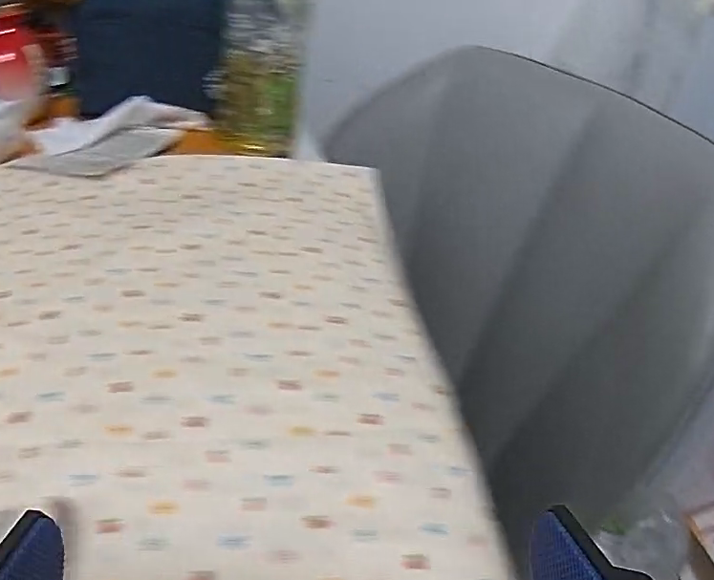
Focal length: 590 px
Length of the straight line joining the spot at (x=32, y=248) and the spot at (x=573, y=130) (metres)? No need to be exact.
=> around 0.51 metres
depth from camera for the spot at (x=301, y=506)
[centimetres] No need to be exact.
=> around 25 centimetres
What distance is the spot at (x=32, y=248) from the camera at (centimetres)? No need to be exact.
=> around 38 centimetres
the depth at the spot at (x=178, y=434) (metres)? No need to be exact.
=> around 0.27 metres
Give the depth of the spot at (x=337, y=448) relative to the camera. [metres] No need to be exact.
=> around 0.28 metres
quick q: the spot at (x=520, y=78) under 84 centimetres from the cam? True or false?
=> true
